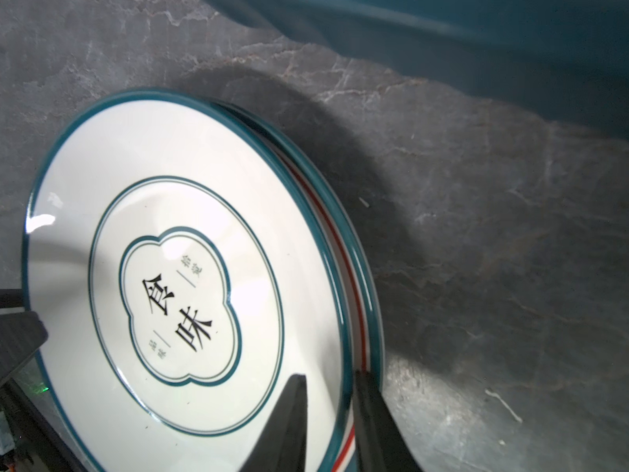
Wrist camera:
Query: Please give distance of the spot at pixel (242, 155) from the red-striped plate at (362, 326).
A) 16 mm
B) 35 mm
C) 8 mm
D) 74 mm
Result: D
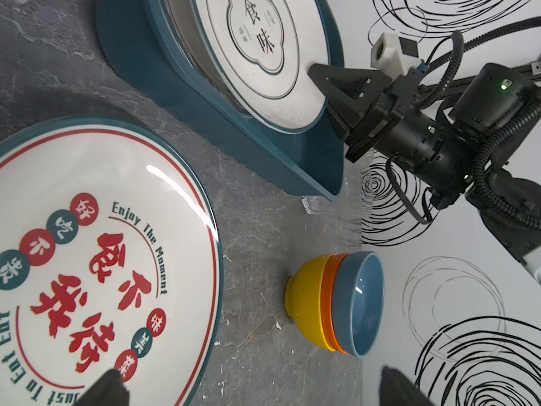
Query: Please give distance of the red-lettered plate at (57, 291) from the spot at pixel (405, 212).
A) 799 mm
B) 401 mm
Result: A
